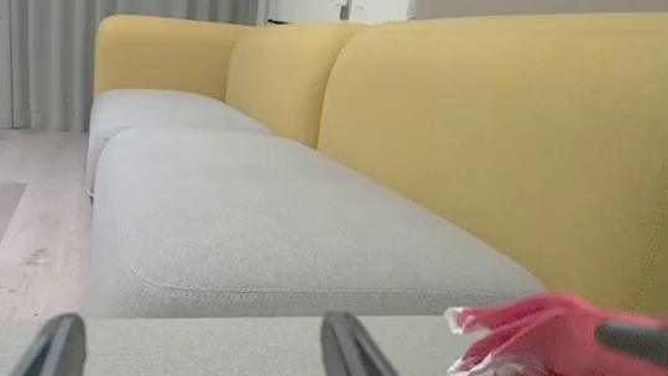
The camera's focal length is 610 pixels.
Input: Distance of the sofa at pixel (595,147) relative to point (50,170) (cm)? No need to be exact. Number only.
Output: 222
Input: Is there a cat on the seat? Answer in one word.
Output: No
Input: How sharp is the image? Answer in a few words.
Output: Slightly soft and blurry.
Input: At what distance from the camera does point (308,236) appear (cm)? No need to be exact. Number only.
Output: 77
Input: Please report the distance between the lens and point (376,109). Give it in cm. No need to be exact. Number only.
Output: 147
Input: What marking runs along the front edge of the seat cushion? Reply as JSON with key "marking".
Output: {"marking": "stitched seam"}
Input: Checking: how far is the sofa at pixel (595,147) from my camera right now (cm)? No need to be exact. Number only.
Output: 86
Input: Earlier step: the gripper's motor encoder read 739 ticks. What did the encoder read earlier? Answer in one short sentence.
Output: The encoder read 739 ticks.
